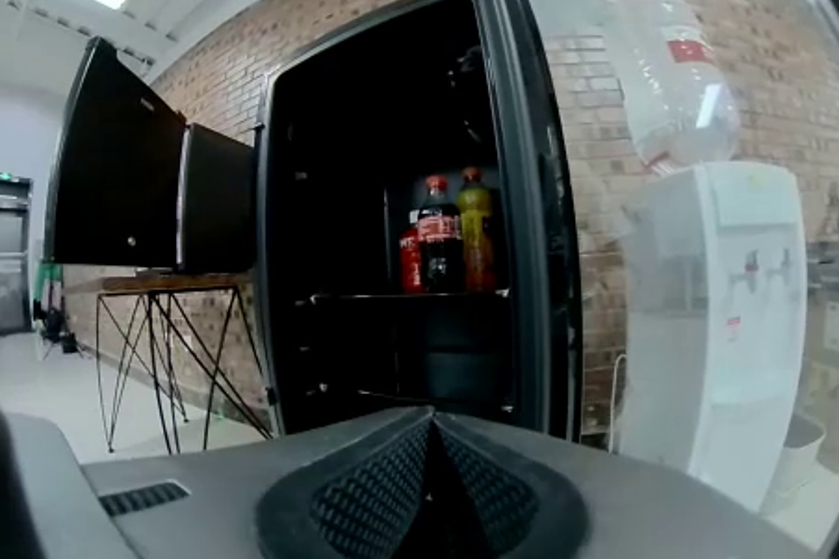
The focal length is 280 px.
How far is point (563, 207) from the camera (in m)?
0.178
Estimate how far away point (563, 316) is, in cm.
17.5
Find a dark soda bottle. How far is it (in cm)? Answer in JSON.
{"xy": [440, 247], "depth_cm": 36.8}
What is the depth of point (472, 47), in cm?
27.5
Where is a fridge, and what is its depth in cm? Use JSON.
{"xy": [663, 82], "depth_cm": 44.3}
